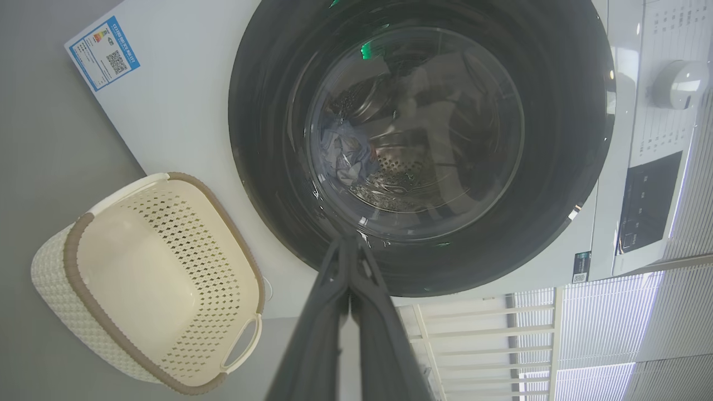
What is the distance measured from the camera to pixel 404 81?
36.3 cm

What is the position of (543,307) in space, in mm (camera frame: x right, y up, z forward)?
(935, -467, 1358)

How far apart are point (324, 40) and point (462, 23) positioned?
0.519 ft

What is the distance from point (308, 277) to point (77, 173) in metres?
0.40

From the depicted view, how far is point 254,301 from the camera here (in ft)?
1.67

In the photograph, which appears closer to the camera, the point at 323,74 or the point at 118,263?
the point at 323,74

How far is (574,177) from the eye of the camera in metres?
0.33

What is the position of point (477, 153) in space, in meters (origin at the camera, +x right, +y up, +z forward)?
(0.166, 0.086, 0.380)

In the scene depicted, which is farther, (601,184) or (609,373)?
(609,373)

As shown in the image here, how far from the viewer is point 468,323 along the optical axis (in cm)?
157.8

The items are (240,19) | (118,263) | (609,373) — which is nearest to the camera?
(240,19)

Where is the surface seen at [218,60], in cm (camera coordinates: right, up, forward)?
(-18.7, 20.7, 35.4)

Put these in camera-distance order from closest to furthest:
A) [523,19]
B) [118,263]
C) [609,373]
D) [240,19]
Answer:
[523,19] < [240,19] < [118,263] < [609,373]

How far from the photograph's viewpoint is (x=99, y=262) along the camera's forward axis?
1.297ft

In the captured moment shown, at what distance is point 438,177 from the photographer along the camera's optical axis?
0.41 metres

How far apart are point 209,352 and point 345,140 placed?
1.367 ft

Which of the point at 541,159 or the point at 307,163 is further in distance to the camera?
the point at 307,163

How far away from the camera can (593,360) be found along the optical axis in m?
1.44

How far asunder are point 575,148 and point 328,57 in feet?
1.04

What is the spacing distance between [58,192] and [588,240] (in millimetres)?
773

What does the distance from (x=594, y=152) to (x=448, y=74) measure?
0.19 metres

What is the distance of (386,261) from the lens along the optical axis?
0.45 meters

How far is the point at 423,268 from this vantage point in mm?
444
